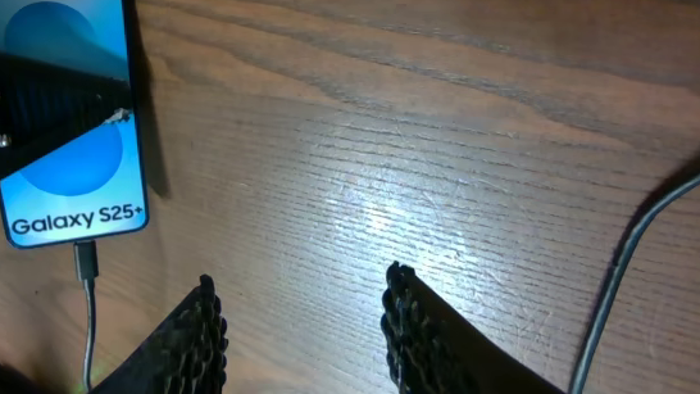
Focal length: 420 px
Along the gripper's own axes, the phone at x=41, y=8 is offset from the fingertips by 0.128 meters to the left, 0.055 meters up and 0.152 meters forward.
